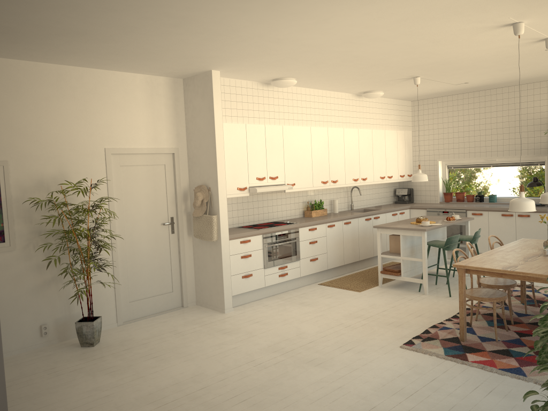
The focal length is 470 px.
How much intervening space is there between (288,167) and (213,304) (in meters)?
2.23

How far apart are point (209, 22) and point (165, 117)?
7.32 feet

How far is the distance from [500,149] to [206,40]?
5845mm

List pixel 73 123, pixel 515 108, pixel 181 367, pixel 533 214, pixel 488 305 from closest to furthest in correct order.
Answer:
pixel 181 367 → pixel 73 123 → pixel 488 305 → pixel 533 214 → pixel 515 108

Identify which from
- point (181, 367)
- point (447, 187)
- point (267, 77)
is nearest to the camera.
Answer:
point (181, 367)

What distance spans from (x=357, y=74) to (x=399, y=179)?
3.24 m

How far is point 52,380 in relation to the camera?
159 inches

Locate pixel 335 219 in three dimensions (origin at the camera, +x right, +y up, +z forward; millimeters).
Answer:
(939, -260, 7211)

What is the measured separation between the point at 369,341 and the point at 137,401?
2.20m

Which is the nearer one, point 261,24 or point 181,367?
point 261,24

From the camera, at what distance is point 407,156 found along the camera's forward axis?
9091mm

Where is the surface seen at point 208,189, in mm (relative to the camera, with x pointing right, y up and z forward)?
(-798, 156, 5779)

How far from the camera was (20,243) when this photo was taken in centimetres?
471

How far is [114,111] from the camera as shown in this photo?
537cm

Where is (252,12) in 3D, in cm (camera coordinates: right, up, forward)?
(-16, 144, 360)

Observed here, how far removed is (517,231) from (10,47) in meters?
7.18

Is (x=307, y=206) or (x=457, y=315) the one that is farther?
(x=307, y=206)

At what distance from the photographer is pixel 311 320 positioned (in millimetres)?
5304

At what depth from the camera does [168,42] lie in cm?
429

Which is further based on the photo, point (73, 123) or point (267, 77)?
point (267, 77)

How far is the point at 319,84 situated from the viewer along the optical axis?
683cm

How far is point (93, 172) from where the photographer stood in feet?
17.1

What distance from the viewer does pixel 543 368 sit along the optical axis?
7.28 ft
